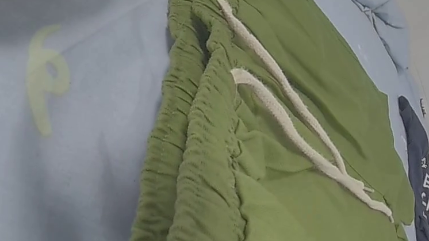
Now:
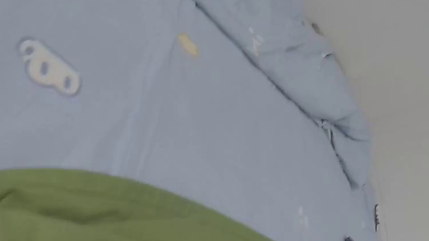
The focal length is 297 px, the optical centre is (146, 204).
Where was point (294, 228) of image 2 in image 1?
[358, 54]
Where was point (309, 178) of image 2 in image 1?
[361, 35]
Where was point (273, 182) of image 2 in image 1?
[336, 17]
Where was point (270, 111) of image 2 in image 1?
out of view
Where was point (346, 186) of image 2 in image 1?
[392, 65]
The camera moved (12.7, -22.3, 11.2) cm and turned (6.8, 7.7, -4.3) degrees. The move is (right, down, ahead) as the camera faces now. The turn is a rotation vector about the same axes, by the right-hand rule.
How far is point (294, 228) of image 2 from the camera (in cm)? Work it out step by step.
Match in image 1: (358, 54)
Lens distortion: too large to triangulate
Depth ≈ 40.0 cm
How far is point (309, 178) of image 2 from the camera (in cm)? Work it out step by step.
Match in image 1: (361, 35)
Lens distortion: too large to triangulate
Depth ≈ 49.6 cm
